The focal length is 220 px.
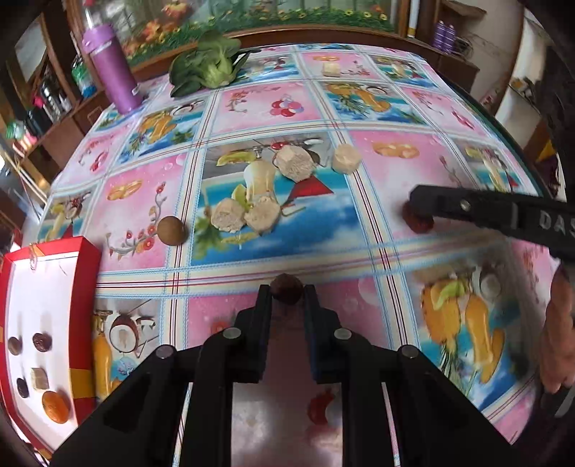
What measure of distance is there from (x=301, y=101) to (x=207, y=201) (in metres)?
0.176

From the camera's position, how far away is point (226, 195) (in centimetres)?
17.3

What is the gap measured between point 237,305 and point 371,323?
8.3cm

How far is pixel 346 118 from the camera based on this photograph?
217mm

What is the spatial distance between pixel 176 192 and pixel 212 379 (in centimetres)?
17.0

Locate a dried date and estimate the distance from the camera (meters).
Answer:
(286,288), 0.118 meters

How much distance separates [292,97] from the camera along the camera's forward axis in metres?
0.247

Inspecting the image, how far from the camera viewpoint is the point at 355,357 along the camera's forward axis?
0.065 metres

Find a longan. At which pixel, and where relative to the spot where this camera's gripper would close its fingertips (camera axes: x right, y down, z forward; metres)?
[171, 231], offset (-0.079, -0.039, 0.011)

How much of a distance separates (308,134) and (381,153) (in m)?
0.074

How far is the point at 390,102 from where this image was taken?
240 millimetres

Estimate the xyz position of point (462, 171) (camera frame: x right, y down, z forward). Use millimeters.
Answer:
(194, -72, 175)

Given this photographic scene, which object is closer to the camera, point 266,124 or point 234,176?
point 234,176

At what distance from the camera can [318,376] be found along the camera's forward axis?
6.7cm

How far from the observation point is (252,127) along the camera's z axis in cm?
21.7

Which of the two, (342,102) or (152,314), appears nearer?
(152,314)

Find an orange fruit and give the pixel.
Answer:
(55, 407)

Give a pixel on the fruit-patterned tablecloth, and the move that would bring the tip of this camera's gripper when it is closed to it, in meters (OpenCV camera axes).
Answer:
[395,172], offset (0.099, -0.092, 0.044)

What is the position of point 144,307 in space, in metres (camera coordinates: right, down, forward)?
(-0.102, 0.051, 0.131)

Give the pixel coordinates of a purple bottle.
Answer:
(110, 68)

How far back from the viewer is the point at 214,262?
0.145 metres

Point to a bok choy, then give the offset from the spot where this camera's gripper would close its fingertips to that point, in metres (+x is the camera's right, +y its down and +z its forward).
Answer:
[210,65], offset (-0.112, -0.293, 0.113)

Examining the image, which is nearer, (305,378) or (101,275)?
(305,378)
